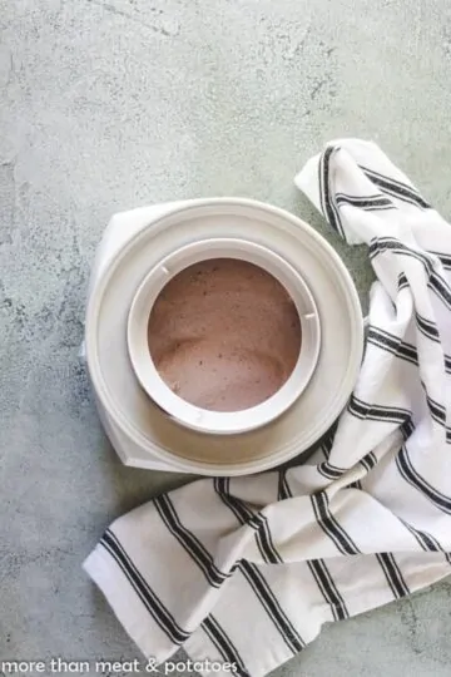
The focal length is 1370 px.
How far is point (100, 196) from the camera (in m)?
1.18
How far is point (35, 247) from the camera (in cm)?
116.9
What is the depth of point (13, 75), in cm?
117.7
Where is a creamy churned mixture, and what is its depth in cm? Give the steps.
Position in the image: (224, 335)
Edge pixels: (174, 277), (273, 393)
Apparent size = sqrt((273 - 174)^2 + (393 - 277)^2) = 153 px
True size: about 11.7 cm
Depth = focal length * true size / apparent size = 1370 * 11.7 / 153 = 104.8 cm
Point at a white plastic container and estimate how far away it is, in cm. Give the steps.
Position in the image: (178, 429)
Edge pixels: (188, 201), (251, 472)
Apparent size = sqrt((251 - 188)^2 + (472 - 201)^2) = 278 px
True size: about 21.1 cm
Depth = focal length * true size / apparent size = 1370 * 21.1 / 278 = 104.0 cm
